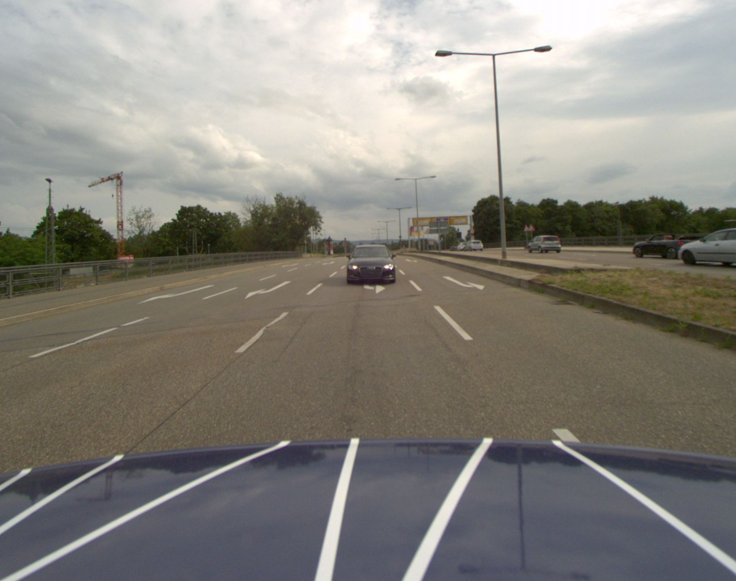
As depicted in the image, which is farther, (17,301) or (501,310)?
(17,301)

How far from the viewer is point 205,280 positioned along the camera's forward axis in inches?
766

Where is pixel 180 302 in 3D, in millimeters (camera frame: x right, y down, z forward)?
(-5890, 359, 12284)

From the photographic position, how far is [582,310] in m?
8.98

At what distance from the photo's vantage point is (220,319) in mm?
9120

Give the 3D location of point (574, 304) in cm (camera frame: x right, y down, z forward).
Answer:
(471, 29, 924)

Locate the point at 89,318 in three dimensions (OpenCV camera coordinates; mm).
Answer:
(-7262, 718, 10175)

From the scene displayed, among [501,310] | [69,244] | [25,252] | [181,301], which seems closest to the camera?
[501,310]

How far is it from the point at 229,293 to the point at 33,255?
6174cm

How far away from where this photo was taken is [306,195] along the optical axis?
200 ft

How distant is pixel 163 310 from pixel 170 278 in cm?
1027

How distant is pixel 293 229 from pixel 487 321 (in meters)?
54.7

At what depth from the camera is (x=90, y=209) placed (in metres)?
74.1

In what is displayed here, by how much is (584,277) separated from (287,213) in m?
52.7

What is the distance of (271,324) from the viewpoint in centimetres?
831

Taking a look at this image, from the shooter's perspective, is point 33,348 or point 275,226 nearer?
point 33,348

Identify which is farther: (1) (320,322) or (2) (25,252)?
(2) (25,252)

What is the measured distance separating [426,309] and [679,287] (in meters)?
5.73

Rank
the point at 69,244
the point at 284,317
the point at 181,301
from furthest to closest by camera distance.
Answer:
1. the point at 69,244
2. the point at 181,301
3. the point at 284,317

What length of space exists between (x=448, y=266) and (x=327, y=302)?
49.6 feet

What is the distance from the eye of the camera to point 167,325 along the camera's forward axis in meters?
8.72

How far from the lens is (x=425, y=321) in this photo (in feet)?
27.6

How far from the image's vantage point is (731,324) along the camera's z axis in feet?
21.0
